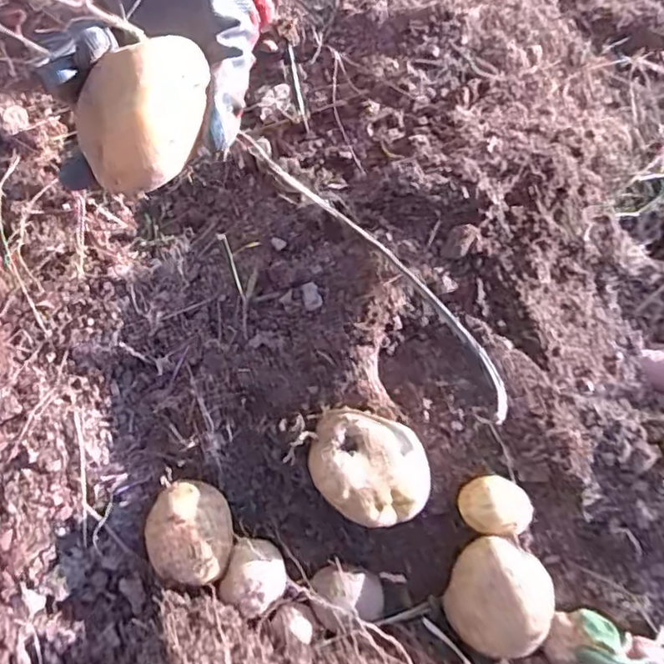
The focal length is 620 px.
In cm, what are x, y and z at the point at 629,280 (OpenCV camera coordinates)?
(22.6, -4.7, 53.7)

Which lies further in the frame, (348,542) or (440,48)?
(440,48)

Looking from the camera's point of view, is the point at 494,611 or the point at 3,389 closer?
the point at 494,611

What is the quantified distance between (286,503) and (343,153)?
0.955 ft

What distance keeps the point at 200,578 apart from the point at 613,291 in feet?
1.242

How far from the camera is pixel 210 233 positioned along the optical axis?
54.3 centimetres

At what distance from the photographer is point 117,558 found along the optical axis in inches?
19.14

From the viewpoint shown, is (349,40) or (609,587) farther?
(349,40)

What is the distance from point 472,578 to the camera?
1.490ft

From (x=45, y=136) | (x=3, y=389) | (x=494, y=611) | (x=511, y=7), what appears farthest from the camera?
(x=511, y=7)

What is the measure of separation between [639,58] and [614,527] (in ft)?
1.447

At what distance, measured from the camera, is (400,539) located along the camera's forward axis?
498 mm

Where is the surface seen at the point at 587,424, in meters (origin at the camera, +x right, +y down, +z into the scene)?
(0.168, 0.056, 0.483)

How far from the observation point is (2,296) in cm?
49.3

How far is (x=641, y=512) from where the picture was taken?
48.7cm

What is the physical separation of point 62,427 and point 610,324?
1.425ft

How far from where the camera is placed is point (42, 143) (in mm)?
536

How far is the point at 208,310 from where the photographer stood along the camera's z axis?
51.5cm

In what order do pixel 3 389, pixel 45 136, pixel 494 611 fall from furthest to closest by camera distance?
pixel 45 136, pixel 3 389, pixel 494 611

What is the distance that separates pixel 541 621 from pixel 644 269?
10.46 inches

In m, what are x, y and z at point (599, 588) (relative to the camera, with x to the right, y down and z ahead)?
(0.172, 0.165, 0.500)

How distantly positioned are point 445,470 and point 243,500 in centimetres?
15.4

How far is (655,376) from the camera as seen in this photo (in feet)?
1.702
